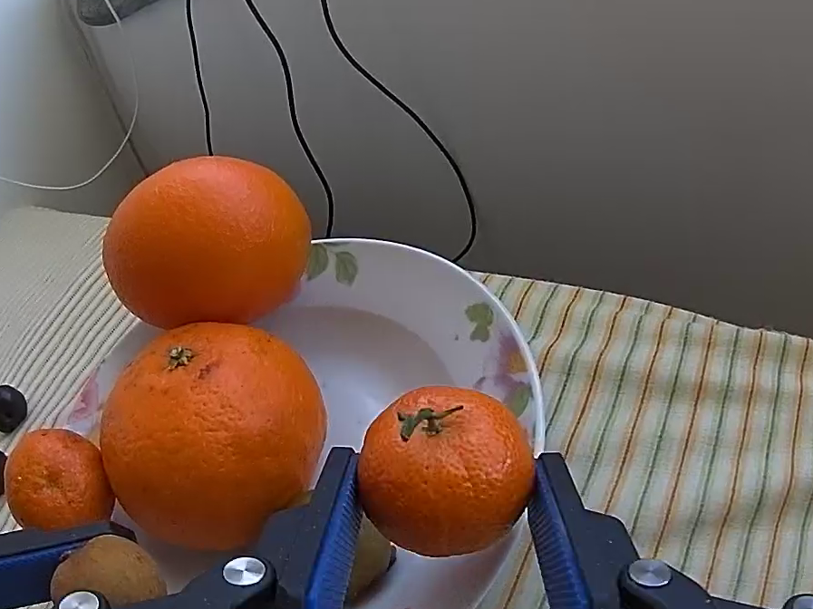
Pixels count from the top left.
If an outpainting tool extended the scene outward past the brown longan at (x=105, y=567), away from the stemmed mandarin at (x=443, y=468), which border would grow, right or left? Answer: left
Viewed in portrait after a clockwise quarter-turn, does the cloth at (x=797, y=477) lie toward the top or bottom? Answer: bottom
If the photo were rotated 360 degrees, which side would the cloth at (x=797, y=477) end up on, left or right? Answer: right
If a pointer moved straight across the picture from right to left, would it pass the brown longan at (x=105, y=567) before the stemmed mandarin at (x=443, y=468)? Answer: no
